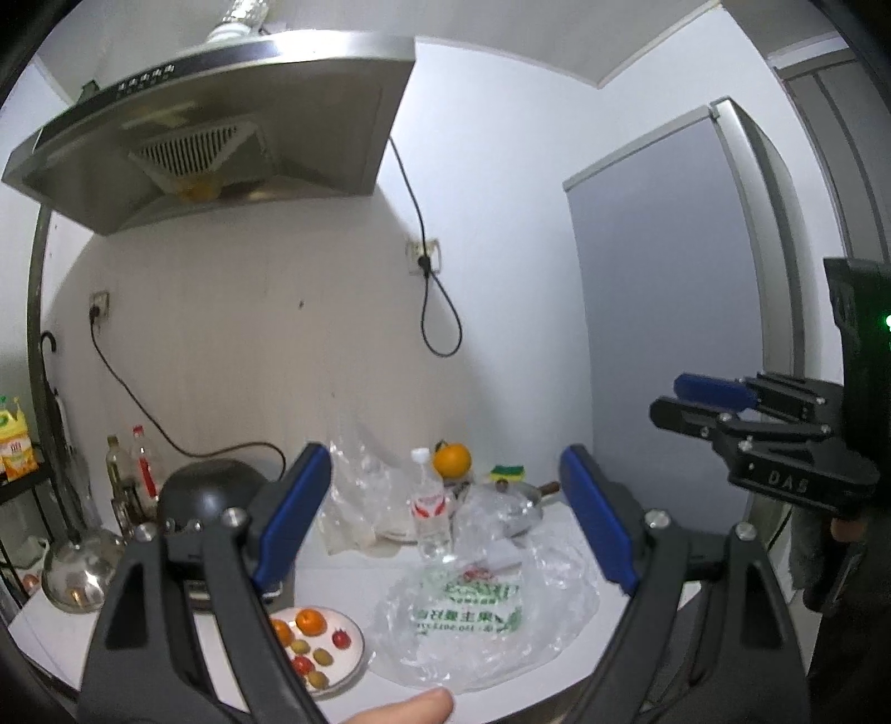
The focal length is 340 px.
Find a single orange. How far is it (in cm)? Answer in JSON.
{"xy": [453, 458], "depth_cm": 80.7}
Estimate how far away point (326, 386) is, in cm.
82.3
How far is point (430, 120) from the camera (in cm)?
88.8
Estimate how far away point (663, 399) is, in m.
0.16
